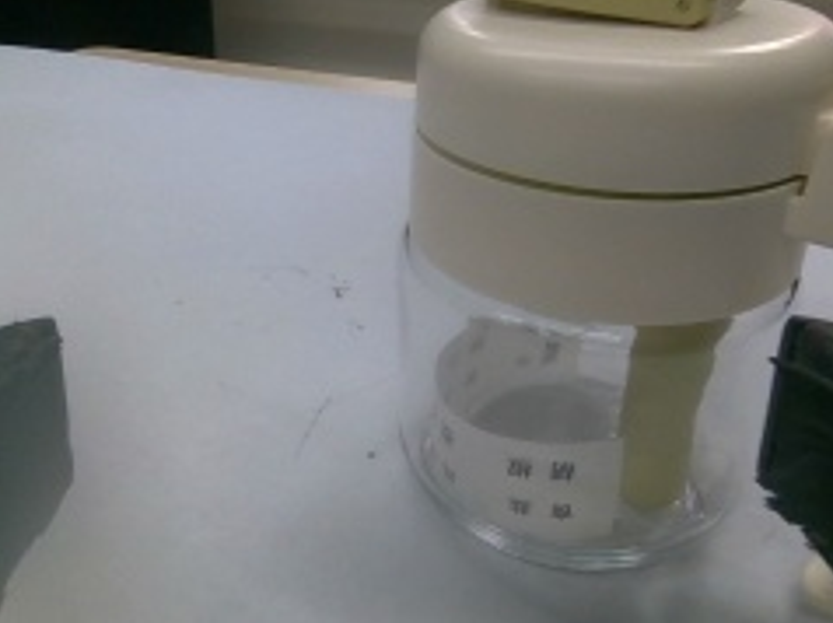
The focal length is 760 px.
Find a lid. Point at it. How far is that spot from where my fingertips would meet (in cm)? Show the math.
Where the fingertips would meet: pixel (404, 355), depth ≈ 11.2 cm
Lid: pixel (575, 99), depth ≈ 11.9 cm
Ahead = object depth - fingertip depth = 11.9 - 11.2 = 0.7 cm
Right of the fingertips ≈ 2.8 cm
Down from the fingertips ≈ -4.0 cm
Straight-line distance = √(ahead² + right² + down²) = √(0.7² + 2.8² + (-4.0)²) = 4.9 cm
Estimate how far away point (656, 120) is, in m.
0.116
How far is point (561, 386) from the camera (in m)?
0.146
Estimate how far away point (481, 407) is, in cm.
15.9
